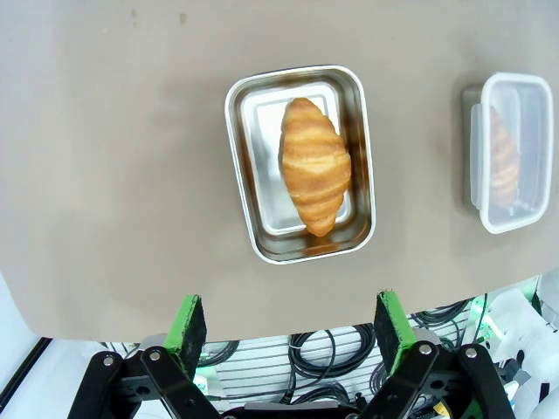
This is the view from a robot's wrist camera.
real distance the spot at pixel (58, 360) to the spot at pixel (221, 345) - 47 in
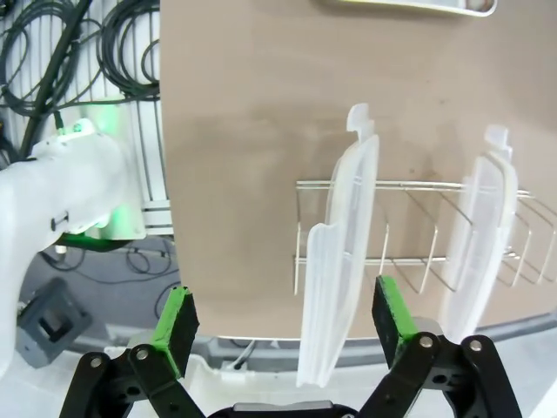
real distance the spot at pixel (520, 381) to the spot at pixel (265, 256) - 67 in
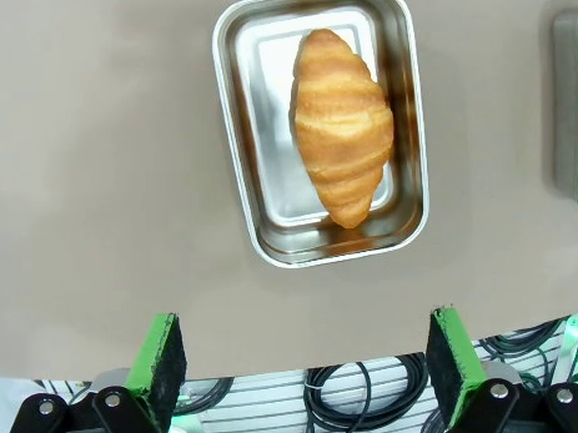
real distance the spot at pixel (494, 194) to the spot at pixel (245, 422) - 19 in
